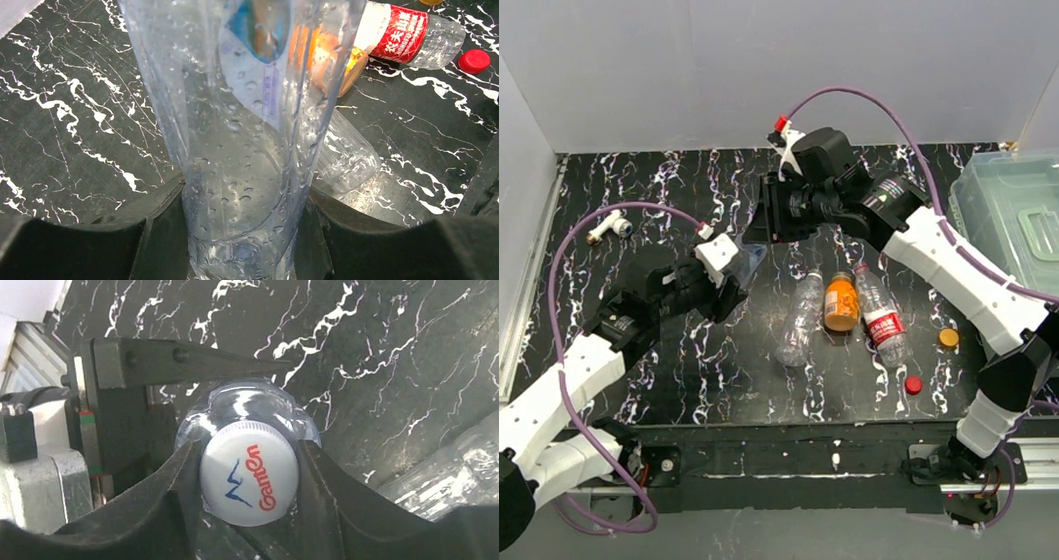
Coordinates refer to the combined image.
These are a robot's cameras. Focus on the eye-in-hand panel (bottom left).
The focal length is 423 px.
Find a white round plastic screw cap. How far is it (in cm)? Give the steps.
Pixel: (249, 474)
Opposite edges: (249, 420), (249, 526)
Apparent size = 526 - 420 = 106 px
Physical size: about 3.4 cm
Distance from the camera = focal length * physical size / apparent size = 423 * 3.4 / 106 = 13.6 cm
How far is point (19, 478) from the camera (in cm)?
12.5
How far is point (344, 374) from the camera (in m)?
0.428
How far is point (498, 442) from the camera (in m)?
0.362
